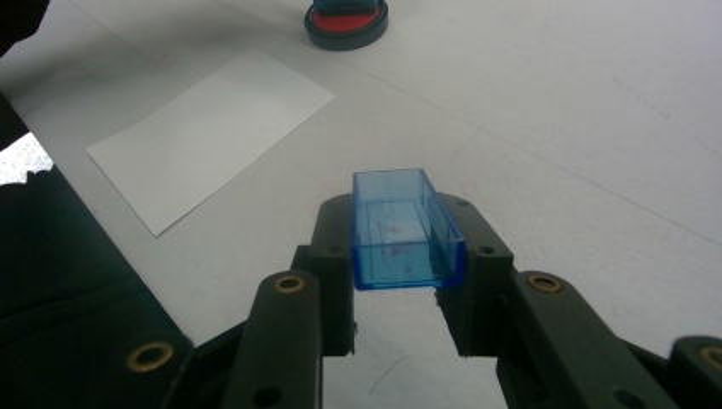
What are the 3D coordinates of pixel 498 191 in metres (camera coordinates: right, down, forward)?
(0.076, -0.007, 0.204)

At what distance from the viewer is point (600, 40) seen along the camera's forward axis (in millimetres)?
260

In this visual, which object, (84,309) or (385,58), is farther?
(385,58)

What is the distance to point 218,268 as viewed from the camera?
0.661ft

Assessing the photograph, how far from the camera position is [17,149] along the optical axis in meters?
0.284

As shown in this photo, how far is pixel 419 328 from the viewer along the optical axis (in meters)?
0.170

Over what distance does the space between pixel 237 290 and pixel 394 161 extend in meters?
0.115

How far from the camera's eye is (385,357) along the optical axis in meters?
0.165

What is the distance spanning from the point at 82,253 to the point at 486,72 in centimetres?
28.2

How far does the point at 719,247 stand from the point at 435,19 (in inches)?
9.35

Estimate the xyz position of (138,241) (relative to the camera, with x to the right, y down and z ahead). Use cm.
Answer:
(-13.1, 2.2, 21.8)

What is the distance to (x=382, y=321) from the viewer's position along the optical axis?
0.174 metres

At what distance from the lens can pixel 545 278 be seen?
0.073m

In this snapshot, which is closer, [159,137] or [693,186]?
[693,186]

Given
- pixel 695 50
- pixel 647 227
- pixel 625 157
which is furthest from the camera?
pixel 695 50

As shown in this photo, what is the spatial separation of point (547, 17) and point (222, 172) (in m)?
0.266

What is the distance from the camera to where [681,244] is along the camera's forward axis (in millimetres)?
175

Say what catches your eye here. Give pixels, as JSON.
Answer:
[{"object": "clear blue box-shaped cap", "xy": [402, 229]}]
